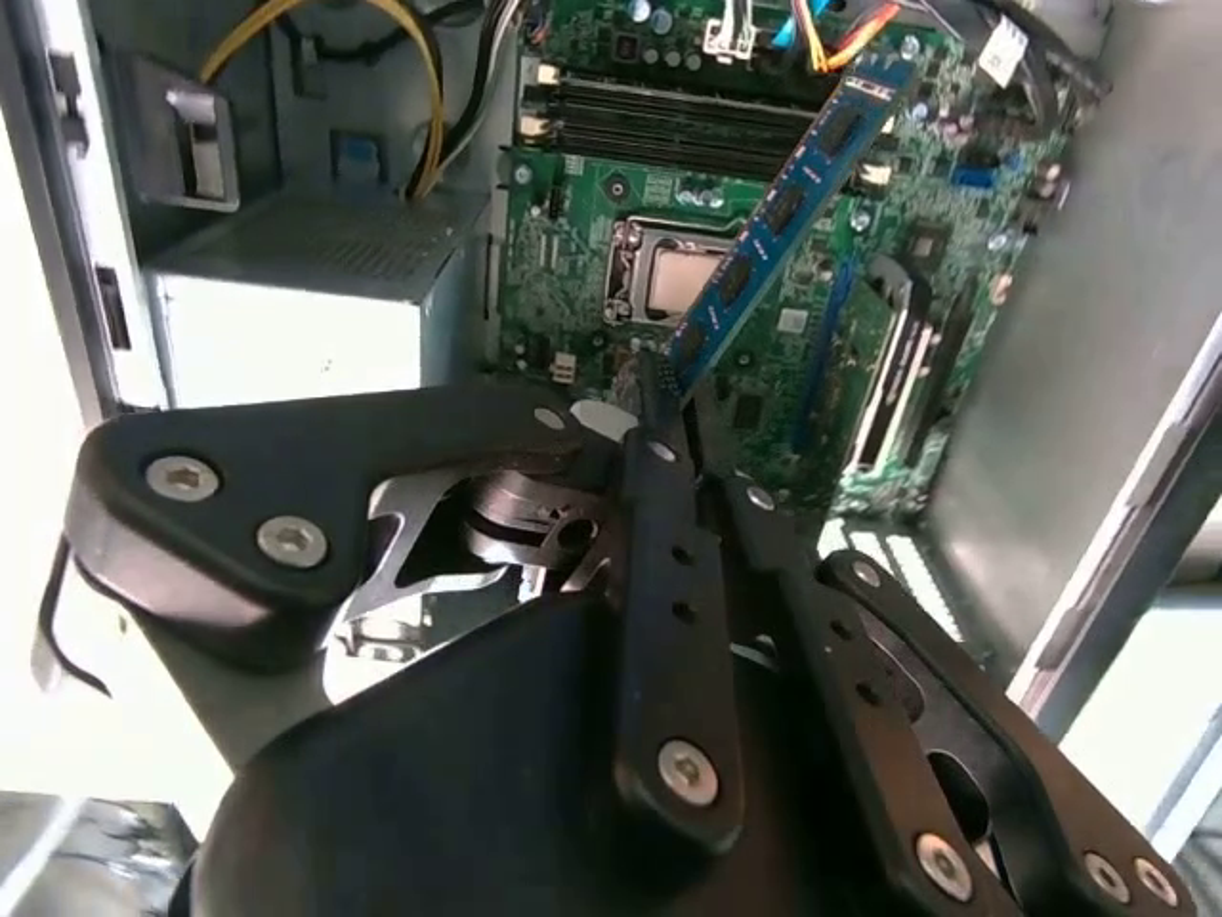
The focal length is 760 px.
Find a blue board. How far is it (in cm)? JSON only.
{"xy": [854, 115], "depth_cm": 14.7}
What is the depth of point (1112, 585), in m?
0.260
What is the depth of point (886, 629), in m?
0.111
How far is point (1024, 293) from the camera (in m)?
0.354
